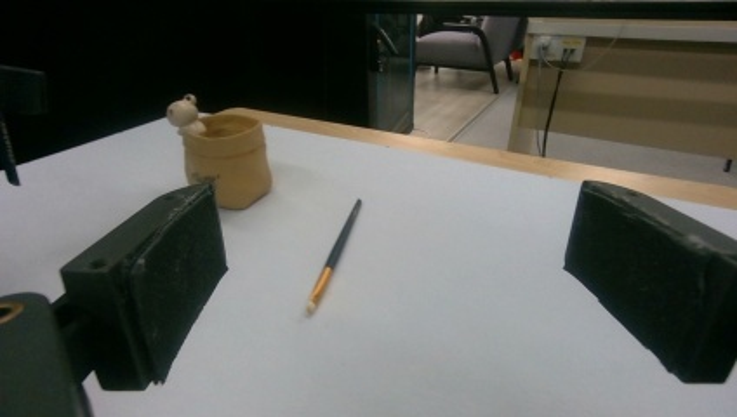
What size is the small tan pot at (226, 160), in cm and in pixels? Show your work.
Actual span ≈ 7.9 cm
Edges: (185, 169), (265, 154)
Span in the image = √((265 − 185)² + (169 − 154)²) = 81 px
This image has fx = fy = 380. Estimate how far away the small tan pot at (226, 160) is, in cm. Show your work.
Distance from the camera = focal length × actual span / span in the image = 380 × 7.9 / 81 = 37.1 cm
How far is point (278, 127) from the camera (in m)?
0.581
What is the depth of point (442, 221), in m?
0.349
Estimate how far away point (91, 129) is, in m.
1.096
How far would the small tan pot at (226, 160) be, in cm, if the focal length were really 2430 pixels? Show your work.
Distance from the camera = focal length × actual span / span in the image = 2430 × 7.9 / 81 = 237.0 cm
